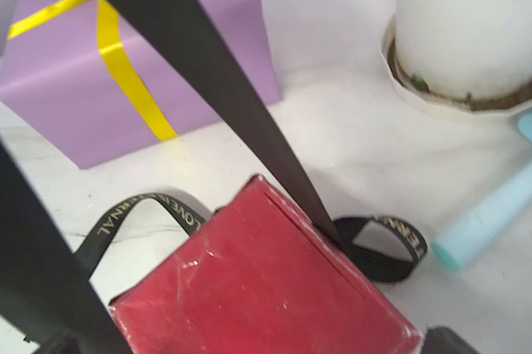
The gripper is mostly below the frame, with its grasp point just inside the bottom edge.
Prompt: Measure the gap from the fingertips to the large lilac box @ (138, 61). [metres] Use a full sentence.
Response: Distance from the claw tips to the large lilac box @ (138, 61) is estimated at 0.262 metres.

